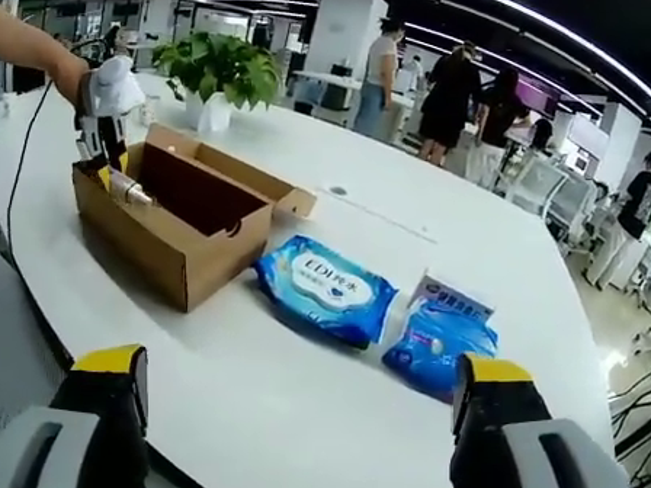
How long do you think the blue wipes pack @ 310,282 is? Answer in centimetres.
It measures roughly 16.6 centimeters.
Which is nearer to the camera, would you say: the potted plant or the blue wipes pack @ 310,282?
Pretty sure it's the blue wipes pack.
